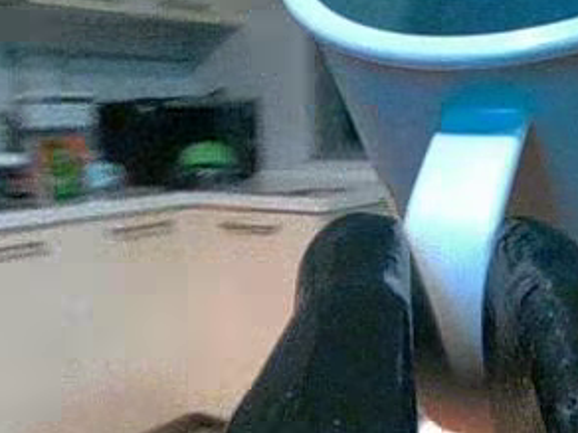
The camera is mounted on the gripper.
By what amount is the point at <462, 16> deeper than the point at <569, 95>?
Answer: ~2.6 inches
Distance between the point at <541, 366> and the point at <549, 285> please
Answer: ~0.4 inches
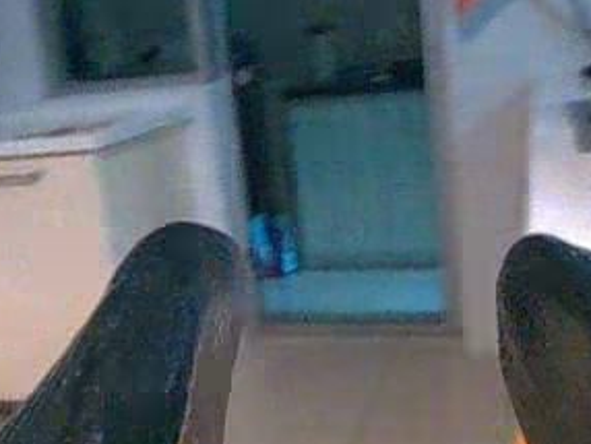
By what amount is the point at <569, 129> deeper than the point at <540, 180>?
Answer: ~10.4 inches
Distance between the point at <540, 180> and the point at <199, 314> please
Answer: ~33.0 inches
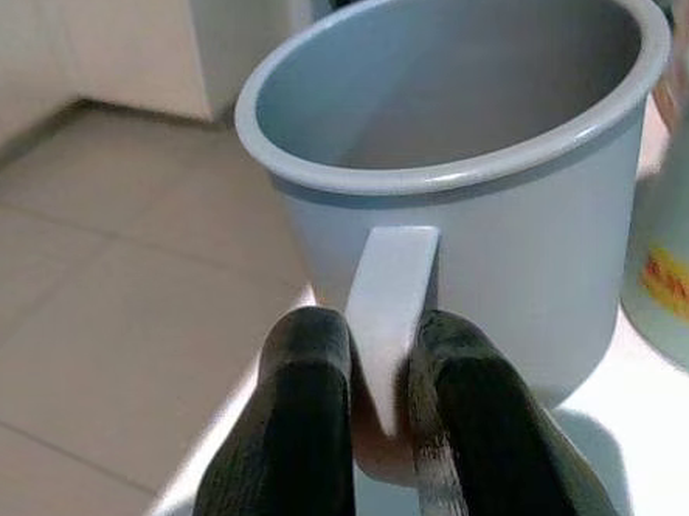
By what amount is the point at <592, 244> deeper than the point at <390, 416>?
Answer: ~1.4 inches
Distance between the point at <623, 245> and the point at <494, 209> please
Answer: ~2.1 inches
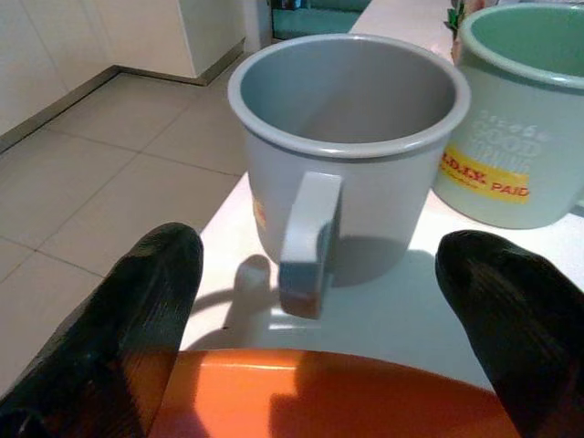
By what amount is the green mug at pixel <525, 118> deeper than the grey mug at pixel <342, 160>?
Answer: ~1.3 inches
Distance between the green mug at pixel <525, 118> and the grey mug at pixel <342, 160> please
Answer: ~3.3 inches
